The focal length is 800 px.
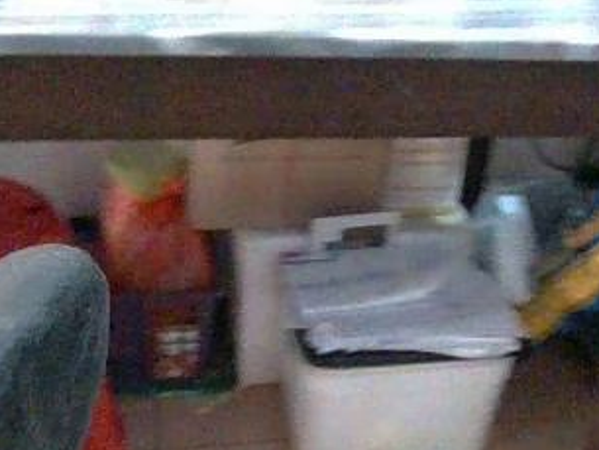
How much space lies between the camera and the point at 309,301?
108.6cm

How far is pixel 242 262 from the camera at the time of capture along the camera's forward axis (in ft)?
3.984

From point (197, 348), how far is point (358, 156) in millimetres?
416

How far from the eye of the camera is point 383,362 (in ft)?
3.507

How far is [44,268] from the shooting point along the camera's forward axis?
0.090 metres

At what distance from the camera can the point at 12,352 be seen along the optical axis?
7.3 cm

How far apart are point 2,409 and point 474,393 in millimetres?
1117

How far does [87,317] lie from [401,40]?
55.3 centimetres

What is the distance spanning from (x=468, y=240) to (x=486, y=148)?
0.700 ft

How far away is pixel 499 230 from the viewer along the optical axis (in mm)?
1251

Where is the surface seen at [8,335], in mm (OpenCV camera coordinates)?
(-27, 10, 75)

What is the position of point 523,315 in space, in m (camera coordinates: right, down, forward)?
(0.361, 0.146, 1.272)

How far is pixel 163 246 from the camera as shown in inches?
48.61

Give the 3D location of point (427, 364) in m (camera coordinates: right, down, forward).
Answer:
(0.175, 0.191, 1.081)

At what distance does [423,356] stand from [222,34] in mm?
621

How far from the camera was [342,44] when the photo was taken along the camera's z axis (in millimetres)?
604

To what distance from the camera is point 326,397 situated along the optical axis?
1.093 meters

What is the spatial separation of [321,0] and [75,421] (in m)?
0.677
